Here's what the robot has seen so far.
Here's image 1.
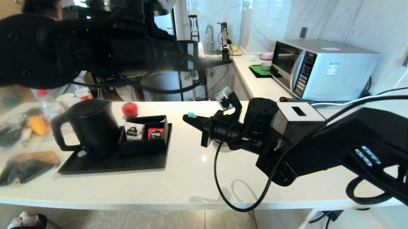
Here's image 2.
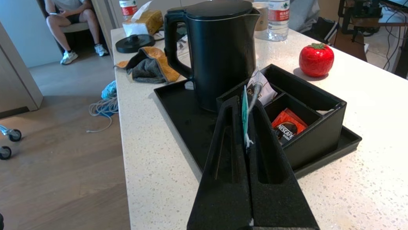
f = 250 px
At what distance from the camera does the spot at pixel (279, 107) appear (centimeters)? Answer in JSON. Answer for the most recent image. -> {"answer_cm": 39.4}
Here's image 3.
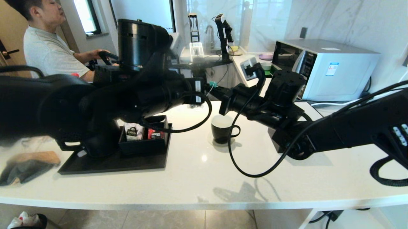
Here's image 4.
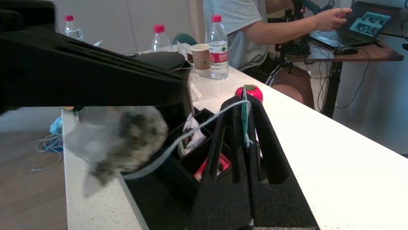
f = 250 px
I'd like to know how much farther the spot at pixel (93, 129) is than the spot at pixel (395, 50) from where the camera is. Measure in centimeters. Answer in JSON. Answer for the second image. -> {"answer_cm": 74.2}
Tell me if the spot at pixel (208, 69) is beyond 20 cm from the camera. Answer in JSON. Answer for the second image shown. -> {"answer": true}
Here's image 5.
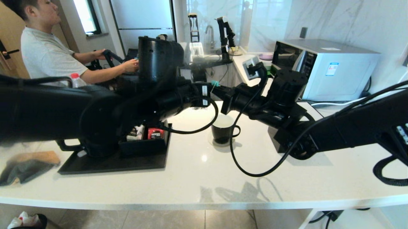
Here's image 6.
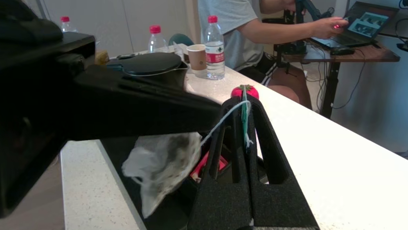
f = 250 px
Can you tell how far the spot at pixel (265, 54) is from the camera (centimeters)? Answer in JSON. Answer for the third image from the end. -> {"answer_cm": 145.0}
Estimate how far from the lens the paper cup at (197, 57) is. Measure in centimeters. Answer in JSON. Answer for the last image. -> {"answer_cm": 93.7}
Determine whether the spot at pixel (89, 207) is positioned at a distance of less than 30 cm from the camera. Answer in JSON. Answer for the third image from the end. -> {"answer": false}
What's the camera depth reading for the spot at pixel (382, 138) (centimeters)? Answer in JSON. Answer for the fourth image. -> {"answer_cm": 158.2}
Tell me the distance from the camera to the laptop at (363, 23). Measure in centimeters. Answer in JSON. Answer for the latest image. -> {"answer_cm": 130.9}
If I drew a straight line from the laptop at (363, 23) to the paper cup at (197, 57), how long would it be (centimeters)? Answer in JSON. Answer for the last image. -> {"answer_cm": 101.4}
